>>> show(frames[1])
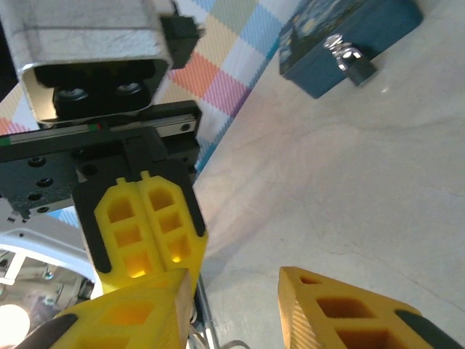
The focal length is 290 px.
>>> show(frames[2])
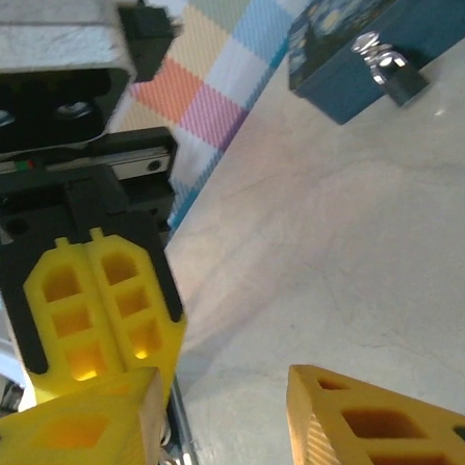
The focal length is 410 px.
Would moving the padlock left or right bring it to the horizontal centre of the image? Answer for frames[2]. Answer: Left.
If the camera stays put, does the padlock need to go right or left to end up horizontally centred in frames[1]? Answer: Left.
